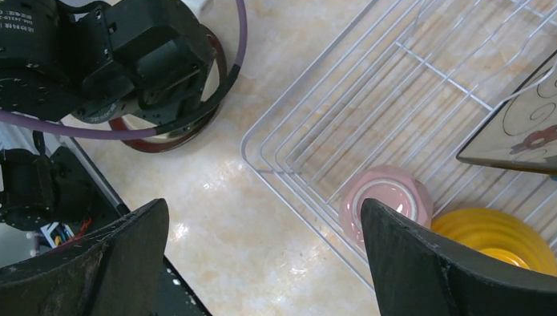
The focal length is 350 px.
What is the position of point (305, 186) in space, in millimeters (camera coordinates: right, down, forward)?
(33, 35, 427)

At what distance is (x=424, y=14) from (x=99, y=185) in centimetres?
50.6

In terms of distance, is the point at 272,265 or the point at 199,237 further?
the point at 199,237

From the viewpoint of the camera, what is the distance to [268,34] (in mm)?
483

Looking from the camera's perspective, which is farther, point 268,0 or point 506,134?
point 268,0

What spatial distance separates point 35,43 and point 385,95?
0.350 m

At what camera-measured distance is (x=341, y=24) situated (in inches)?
17.90

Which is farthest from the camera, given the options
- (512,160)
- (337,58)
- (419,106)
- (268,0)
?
(268,0)

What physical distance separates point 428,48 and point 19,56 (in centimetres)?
40.2

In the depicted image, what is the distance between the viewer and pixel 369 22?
1.456ft

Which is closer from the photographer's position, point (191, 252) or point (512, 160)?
point (512, 160)

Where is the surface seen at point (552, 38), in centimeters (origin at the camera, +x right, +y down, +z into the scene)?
(30.1, -13.1, 37.9)

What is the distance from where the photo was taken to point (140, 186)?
0.497 m

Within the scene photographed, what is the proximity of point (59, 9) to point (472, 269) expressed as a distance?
0.291 metres

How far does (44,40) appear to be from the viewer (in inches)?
8.20

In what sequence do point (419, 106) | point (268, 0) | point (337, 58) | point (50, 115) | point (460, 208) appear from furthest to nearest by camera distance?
point (268, 0) > point (337, 58) > point (419, 106) > point (460, 208) > point (50, 115)

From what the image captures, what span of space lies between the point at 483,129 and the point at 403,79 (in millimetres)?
109

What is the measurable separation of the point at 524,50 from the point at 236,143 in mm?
354

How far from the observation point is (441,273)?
0.267ft

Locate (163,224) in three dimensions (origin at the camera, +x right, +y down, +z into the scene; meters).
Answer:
(-0.046, 0.027, 0.140)

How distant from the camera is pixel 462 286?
0.072m

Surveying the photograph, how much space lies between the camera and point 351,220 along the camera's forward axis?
0.901ft

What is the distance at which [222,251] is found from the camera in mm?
442
